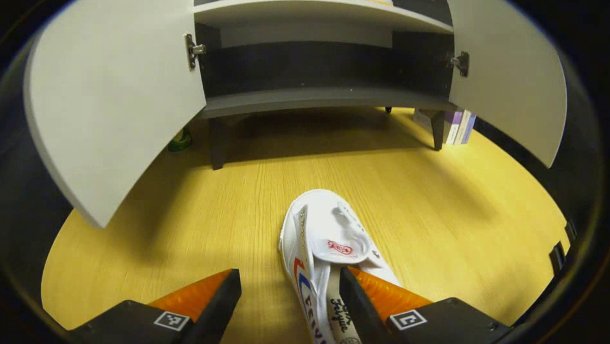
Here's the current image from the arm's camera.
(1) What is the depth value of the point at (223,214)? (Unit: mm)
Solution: 257 millimetres
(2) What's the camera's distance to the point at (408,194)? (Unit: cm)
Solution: 28.8 centimetres
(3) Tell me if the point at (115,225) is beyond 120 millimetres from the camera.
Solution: Yes
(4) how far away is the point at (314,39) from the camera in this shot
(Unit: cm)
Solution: 46.1 centimetres
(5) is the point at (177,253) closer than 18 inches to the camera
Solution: Yes
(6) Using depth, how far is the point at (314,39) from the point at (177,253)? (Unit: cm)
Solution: 62.1 centimetres
